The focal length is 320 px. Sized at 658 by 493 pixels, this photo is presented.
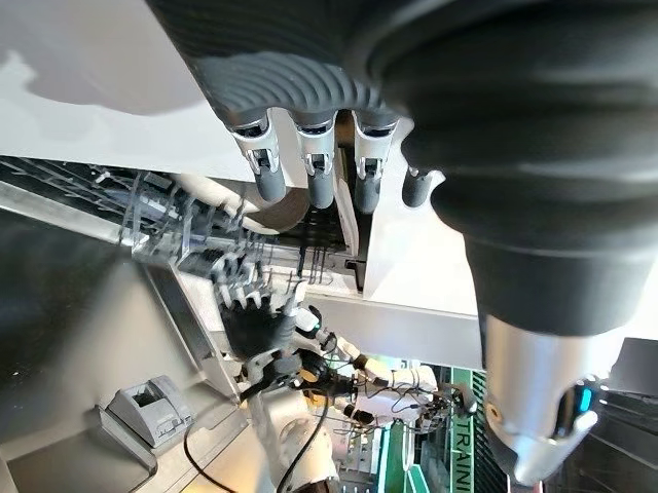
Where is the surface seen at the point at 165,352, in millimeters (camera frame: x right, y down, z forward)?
(-355, 181, 671)

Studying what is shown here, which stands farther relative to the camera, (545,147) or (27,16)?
(27,16)

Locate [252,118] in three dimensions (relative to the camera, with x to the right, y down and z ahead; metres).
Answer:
(-0.037, -0.064, 0.141)

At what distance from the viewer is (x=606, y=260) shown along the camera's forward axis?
0.069 m

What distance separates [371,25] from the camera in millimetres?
65

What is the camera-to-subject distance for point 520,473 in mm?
172

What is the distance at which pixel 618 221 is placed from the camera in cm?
6.3

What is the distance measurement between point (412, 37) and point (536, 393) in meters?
0.113

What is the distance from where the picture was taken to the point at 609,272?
7.1 centimetres

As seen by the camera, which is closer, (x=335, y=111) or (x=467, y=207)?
(x=467, y=207)

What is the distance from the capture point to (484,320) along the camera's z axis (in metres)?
0.104

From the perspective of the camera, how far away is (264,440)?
47.5cm

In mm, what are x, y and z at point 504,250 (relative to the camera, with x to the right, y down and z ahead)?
(41, -4, 80)

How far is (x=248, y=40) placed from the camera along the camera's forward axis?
8.1 cm

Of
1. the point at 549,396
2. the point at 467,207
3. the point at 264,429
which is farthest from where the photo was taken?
the point at 264,429

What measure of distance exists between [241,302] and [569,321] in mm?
441

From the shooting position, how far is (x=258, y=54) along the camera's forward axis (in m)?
0.086

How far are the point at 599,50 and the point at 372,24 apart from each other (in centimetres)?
4.1

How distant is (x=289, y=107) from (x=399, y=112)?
43 mm

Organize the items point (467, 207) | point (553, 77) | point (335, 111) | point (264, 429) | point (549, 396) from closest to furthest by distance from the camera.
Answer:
point (553, 77) → point (467, 207) → point (549, 396) → point (335, 111) → point (264, 429)

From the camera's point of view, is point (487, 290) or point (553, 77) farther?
point (487, 290)

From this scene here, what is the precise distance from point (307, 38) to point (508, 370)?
0.115m

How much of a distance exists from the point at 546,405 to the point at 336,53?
130mm
